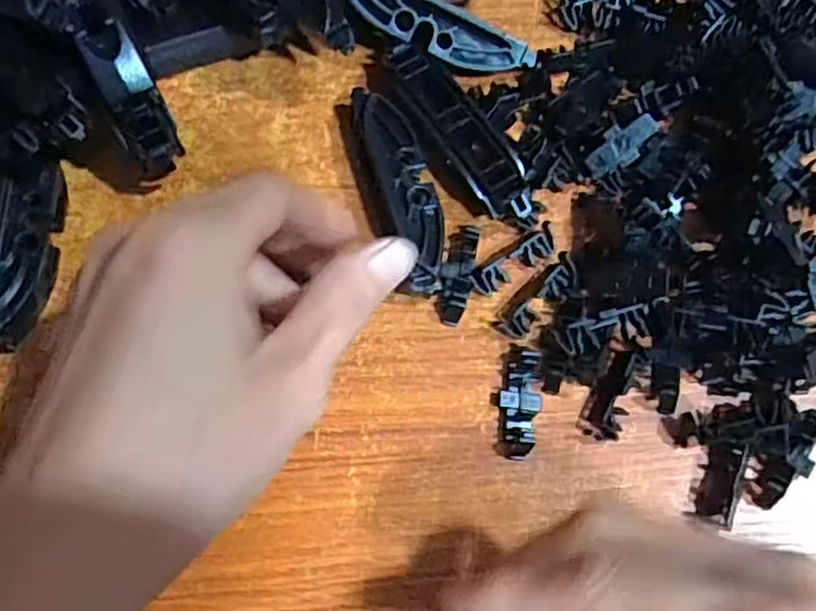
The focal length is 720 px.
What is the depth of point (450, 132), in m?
0.248
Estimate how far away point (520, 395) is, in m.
0.228
